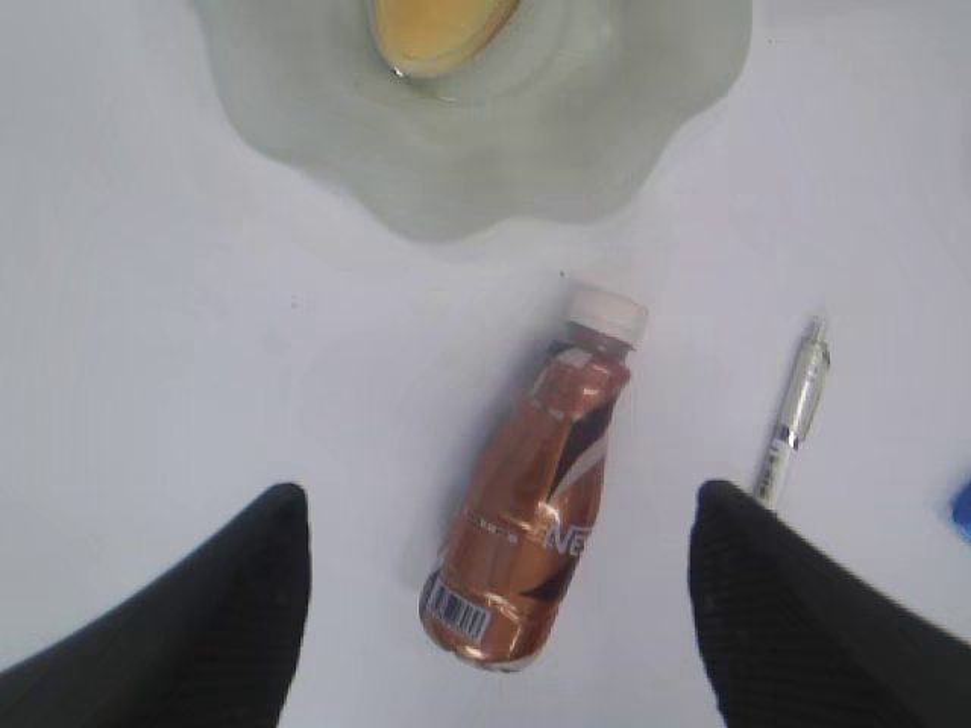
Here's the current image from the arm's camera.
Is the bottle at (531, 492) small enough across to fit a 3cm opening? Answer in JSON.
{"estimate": false}
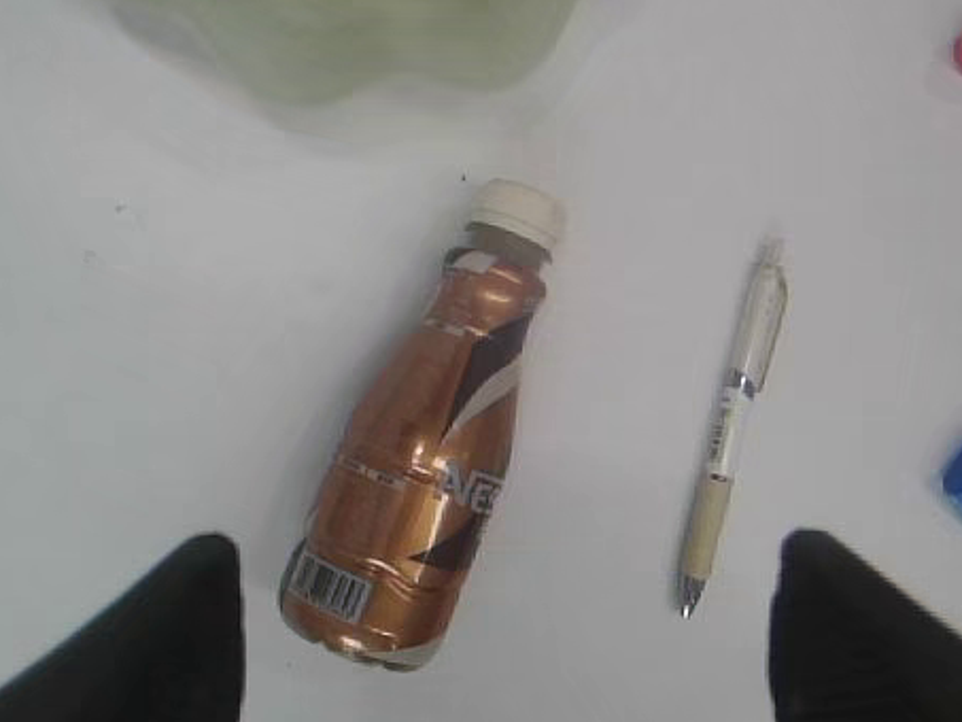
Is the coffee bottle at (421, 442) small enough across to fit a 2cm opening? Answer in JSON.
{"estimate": false}
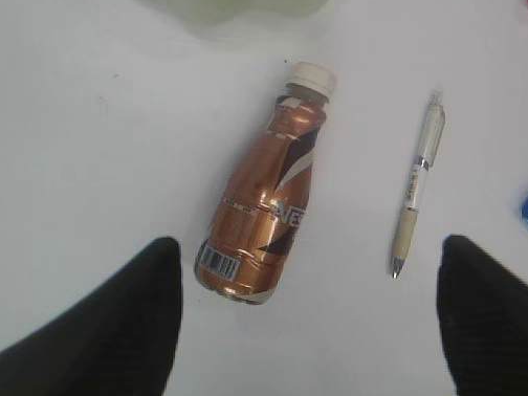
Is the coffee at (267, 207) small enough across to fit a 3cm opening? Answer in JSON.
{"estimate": false}
